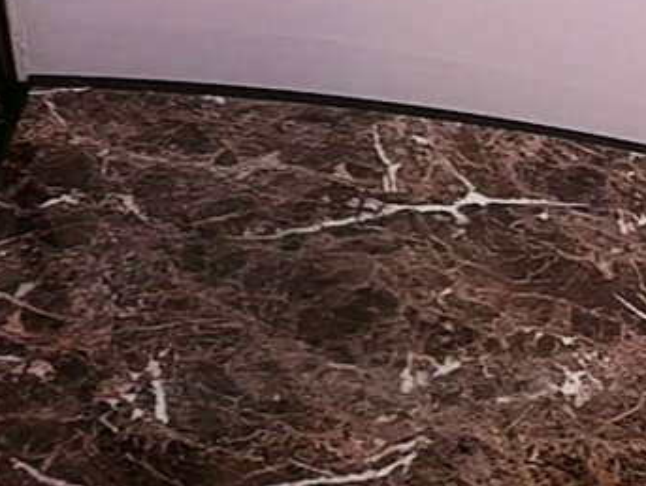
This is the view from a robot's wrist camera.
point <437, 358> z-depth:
397 millimeters
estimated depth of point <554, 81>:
540 millimeters
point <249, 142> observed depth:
478 millimeters
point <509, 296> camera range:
436 millimeters
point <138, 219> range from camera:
421 millimeters
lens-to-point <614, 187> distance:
529 millimeters
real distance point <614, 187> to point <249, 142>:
316 millimeters
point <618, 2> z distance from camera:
470 millimeters
